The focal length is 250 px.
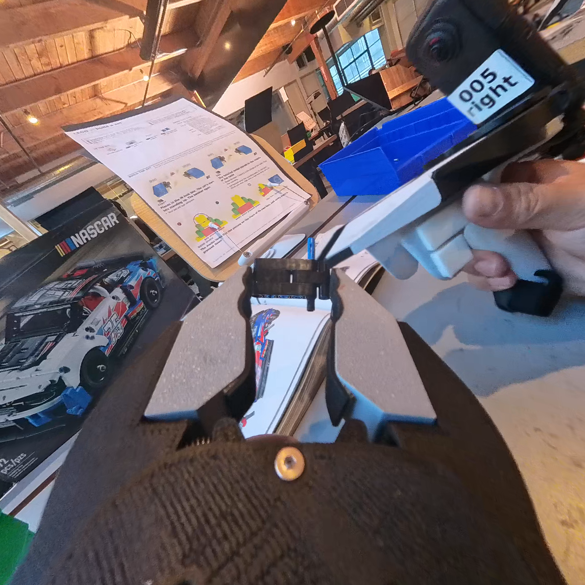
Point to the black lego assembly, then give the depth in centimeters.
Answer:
(286, 275), 14.6 centimeters

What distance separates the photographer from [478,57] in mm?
149

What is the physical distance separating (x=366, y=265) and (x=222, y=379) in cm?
27.1

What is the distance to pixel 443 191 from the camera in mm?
122

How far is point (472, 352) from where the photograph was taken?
189 millimetres

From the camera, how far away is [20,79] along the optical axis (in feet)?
11.892

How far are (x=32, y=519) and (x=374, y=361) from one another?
0.475 meters

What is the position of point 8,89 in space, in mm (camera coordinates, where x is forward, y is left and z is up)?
(3631, 4195, 3005)

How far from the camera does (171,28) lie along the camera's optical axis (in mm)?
4430

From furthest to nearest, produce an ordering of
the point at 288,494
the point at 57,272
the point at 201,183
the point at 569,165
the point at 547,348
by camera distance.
the point at 201,183, the point at 57,272, the point at 547,348, the point at 569,165, the point at 288,494

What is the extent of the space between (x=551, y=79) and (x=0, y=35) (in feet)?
16.906

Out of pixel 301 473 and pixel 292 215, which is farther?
pixel 292 215

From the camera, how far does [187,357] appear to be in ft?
0.255

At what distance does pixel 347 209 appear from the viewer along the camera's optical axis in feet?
1.968

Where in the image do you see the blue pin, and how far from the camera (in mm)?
(310, 245), 155 mm

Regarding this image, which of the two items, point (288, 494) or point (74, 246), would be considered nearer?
point (288, 494)

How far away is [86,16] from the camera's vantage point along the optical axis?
10.319ft

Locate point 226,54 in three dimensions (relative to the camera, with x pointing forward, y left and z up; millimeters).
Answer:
(4958, 1326, 4810)

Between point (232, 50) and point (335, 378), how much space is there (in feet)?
22.571
